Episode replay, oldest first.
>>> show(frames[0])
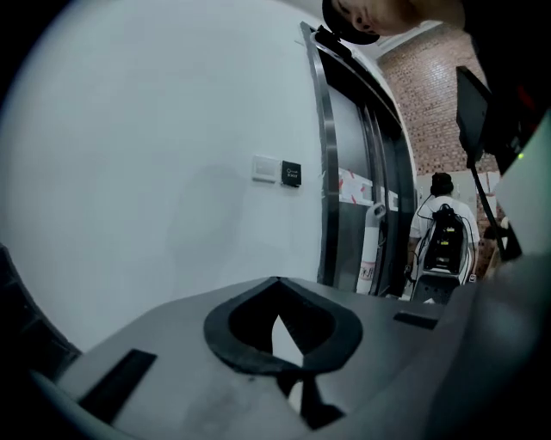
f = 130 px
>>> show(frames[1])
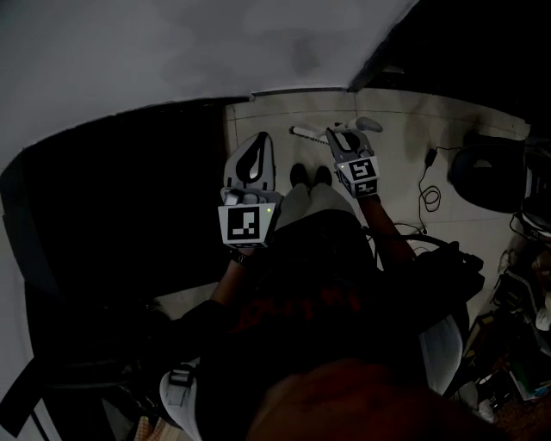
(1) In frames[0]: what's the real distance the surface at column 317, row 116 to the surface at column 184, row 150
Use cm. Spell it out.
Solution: Sixty-two centimetres.
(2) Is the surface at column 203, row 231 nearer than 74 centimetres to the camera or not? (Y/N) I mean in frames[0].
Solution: Y.
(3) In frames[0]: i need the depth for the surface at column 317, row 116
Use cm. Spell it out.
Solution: Fifty-five centimetres.
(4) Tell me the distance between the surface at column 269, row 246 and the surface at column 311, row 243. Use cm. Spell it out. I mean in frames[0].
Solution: Twenty centimetres.
